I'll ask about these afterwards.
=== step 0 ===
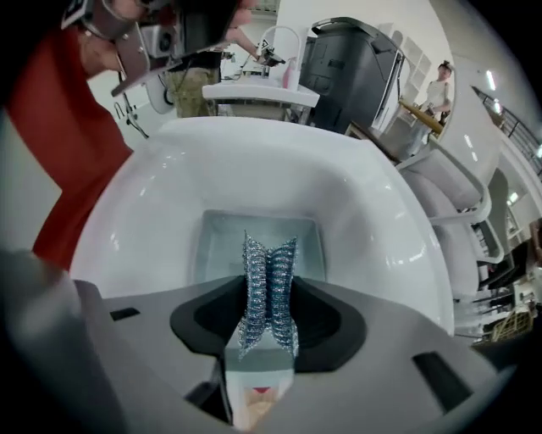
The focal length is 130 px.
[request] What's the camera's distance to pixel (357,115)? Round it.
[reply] approximately 25 inches
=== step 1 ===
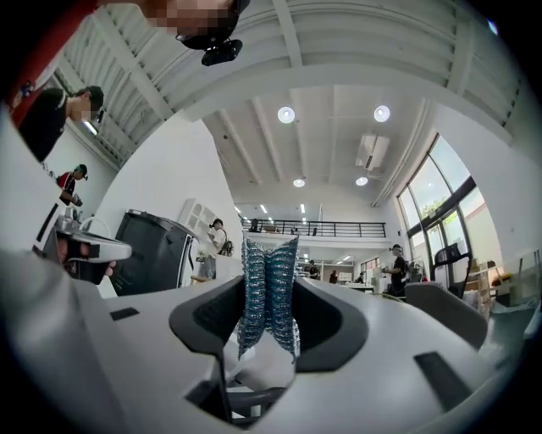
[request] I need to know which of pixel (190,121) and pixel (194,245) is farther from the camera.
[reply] pixel (190,121)
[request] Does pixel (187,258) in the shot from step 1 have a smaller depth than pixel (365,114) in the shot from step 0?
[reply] no
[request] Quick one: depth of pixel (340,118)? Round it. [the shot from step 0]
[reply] approximately 26 inches
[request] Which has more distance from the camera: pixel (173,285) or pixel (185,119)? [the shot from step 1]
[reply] pixel (185,119)
